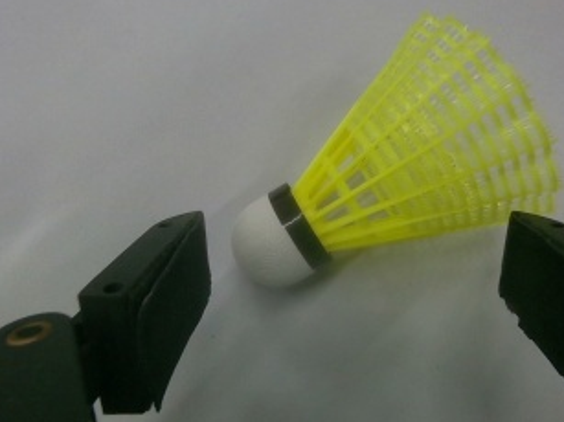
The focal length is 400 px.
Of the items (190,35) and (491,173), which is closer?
(491,173)

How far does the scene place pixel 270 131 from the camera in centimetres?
14.9

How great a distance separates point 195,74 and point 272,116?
1.43 inches

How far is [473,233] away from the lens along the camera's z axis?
0.132m

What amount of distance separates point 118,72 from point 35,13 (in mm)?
48

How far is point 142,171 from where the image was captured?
144 mm

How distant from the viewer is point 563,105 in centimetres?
15.2

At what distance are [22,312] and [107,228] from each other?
3.4 centimetres

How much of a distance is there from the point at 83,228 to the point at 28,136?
4.4cm

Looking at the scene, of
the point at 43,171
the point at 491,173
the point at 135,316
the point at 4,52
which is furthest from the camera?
the point at 4,52

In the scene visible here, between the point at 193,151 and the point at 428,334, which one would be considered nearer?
the point at 428,334

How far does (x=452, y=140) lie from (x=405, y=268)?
0.052 meters

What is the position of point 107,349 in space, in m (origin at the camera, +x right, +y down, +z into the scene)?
(-0.028, 0.022, 0.066)

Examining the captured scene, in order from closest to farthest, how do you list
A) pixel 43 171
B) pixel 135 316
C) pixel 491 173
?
pixel 135 316 < pixel 491 173 < pixel 43 171

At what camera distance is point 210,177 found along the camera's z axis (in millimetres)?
143

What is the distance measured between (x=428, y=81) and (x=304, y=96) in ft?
0.225

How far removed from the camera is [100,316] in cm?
6.5

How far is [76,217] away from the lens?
0.138m

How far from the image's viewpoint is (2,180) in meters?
0.144

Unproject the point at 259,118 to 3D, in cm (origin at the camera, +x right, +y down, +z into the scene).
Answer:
(-0.8, -3.5, 15.2)

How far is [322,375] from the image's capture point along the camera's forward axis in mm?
117

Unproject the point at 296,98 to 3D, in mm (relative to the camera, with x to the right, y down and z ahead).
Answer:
(6, -44, 155)

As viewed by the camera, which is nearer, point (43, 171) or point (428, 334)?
point (428, 334)
